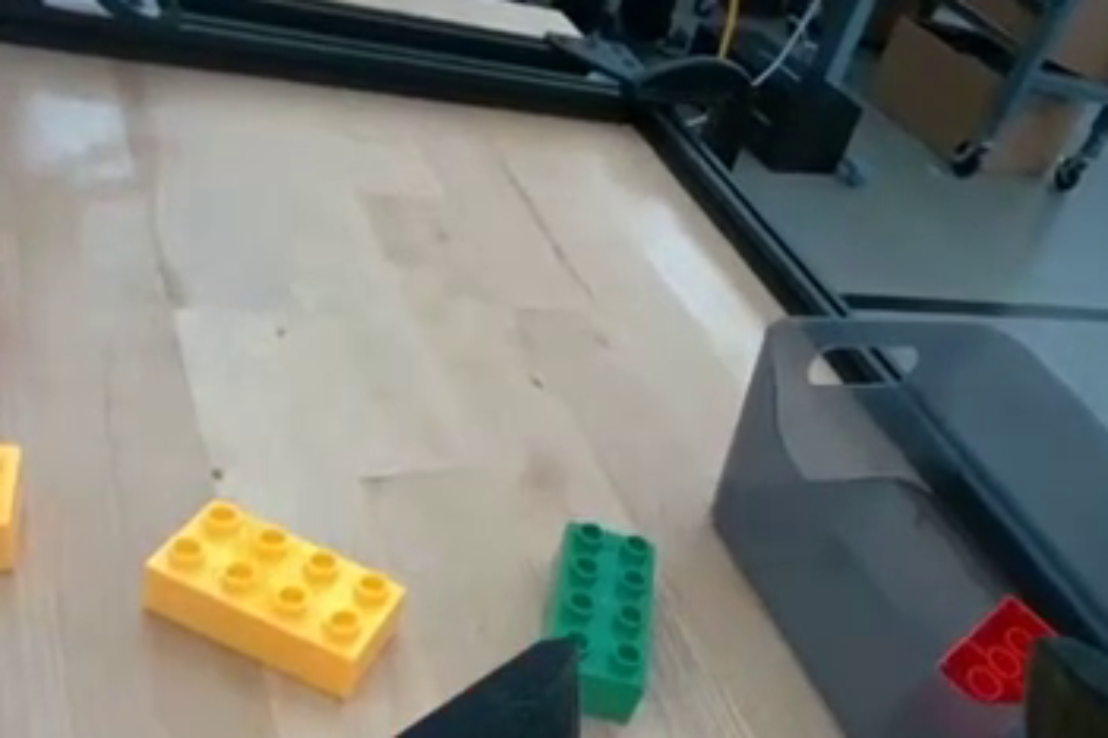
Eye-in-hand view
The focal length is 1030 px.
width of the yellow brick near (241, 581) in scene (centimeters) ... 4
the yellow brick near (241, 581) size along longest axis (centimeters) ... 7
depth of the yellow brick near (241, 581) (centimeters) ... 28
